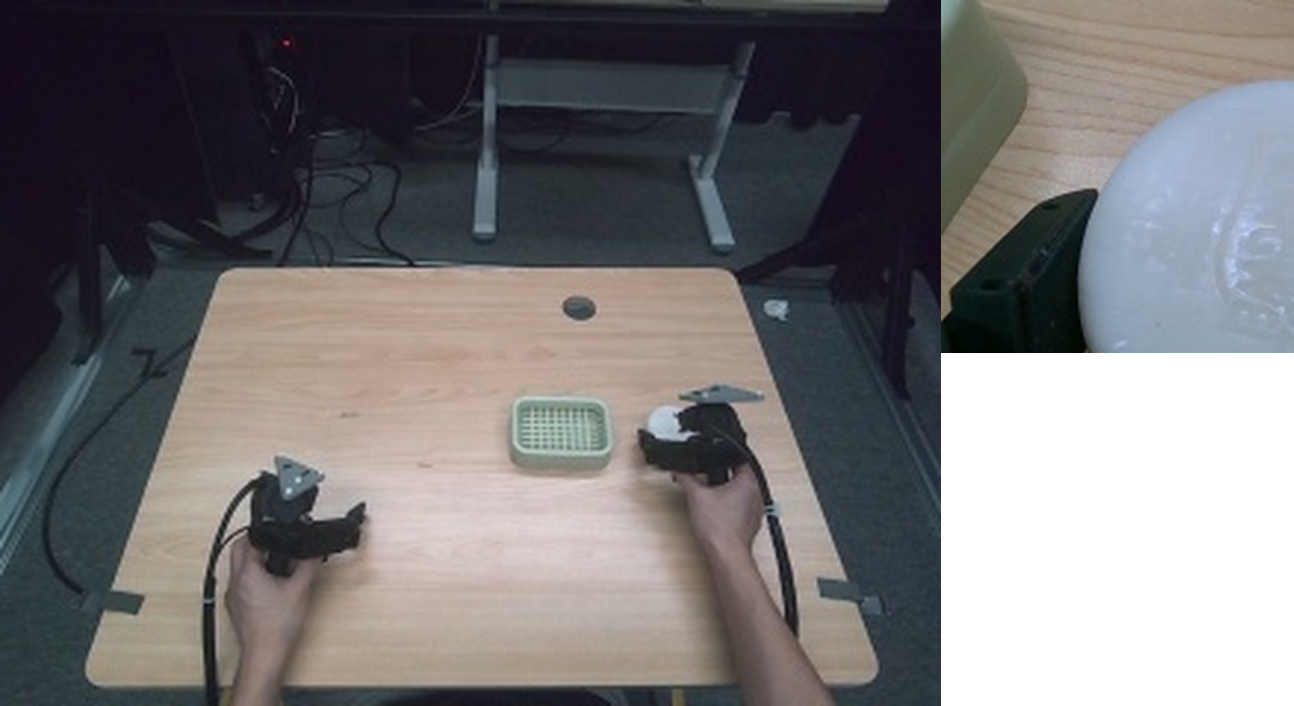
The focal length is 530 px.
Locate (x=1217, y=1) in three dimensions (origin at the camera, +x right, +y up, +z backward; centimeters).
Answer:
(2.8, 4.9, -14.9)

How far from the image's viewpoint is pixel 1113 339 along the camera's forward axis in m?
0.07

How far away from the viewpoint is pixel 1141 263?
0.07 m

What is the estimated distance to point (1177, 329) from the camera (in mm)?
67

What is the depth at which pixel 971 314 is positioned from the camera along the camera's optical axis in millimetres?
69

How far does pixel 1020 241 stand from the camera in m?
0.08

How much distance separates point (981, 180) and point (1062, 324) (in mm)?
62

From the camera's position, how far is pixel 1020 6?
16.1 cm

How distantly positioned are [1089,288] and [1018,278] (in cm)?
1.1

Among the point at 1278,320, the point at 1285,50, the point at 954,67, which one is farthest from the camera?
the point at 1285,50

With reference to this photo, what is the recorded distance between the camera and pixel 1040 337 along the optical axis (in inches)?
2.82

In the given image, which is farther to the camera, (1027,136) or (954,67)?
(1027,136)

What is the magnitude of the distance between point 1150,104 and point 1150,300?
0.07m

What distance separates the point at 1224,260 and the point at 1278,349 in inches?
0.52

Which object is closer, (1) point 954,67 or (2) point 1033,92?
(1) point 954,67

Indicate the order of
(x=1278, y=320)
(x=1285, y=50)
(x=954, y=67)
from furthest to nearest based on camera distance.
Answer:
(x=1285, y=50), (x=954, y=67), (x=1278, y=320)

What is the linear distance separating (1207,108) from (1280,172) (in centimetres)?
1.7

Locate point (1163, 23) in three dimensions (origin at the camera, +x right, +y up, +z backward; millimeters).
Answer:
(13, 42, -148)

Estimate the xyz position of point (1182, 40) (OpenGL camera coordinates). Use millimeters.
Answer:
(18, 36, -144)

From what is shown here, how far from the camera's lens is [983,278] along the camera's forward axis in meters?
0.07

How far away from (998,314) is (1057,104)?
0.08m

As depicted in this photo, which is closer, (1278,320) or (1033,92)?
(1278,320)

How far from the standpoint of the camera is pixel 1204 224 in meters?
0.07
